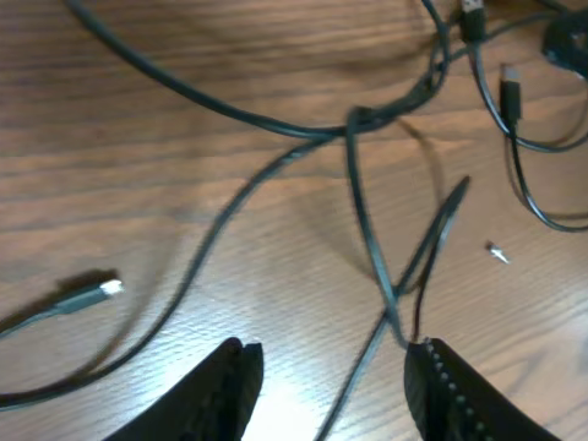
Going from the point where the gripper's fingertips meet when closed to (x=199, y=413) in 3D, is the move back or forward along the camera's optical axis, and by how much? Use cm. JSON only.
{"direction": "back", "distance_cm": 2.8}

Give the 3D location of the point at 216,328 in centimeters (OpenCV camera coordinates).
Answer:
(-4.3, 6.0, 22.6)

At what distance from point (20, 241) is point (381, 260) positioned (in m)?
0.19

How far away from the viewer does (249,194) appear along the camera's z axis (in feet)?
0.75

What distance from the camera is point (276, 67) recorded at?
9.11 inches

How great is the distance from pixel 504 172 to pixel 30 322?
30.7 cm

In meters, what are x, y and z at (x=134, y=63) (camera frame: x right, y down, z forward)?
(-0.080, -0.079, 0.208)

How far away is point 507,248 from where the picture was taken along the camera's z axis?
28.9 centimetres

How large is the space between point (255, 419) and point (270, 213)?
0.12m

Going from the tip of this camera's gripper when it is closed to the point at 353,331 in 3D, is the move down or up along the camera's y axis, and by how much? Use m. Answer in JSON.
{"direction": "down", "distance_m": 0.037}

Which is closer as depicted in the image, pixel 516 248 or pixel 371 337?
pixel 371 337

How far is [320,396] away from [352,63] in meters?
0.21

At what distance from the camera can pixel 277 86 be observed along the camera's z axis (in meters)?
0.23

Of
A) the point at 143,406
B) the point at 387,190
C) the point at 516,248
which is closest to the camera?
the point at 143,406

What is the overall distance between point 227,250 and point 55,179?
0.09 meters

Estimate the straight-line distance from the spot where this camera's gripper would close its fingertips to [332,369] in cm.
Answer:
16.5

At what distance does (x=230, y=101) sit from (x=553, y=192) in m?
0.26

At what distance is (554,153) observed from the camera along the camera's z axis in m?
0.30

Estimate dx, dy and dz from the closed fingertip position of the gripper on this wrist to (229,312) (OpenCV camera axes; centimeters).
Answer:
(-4.4, 1.8, 13.3)

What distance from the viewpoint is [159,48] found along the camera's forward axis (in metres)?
0.21

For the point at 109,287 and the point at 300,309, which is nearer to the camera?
the point at 109,287

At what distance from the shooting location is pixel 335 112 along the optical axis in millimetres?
243

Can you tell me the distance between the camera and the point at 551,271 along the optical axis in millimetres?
303

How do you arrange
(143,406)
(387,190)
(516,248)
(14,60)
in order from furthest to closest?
1. (516,248)
2. (387,190)
3. (143,406)
4. (14,60)

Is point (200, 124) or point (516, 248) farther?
point (516, 248)

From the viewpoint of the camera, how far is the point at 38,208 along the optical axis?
20.0 centimetres

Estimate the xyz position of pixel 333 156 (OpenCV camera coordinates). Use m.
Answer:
(0.025, -0.040, 0.244)
